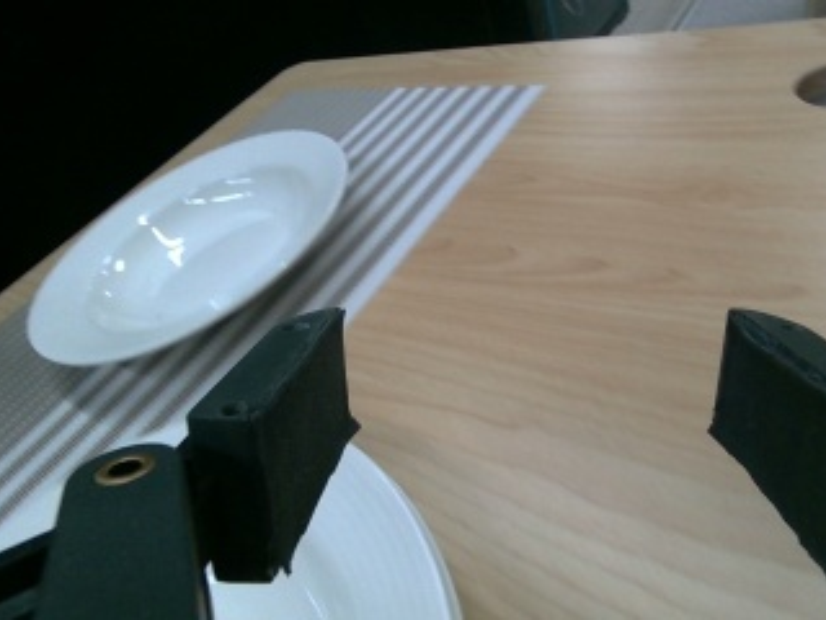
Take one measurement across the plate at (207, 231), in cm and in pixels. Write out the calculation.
Actual size ~ 20.4 cm
Opposite edges: (29, 339), (345, 159)
Apparent size = sqrt((345 - 29)**2 + (339 - 159)**2) = 364 px
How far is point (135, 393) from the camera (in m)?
0.31
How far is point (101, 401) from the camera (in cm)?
31.3
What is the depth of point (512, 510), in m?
0.20
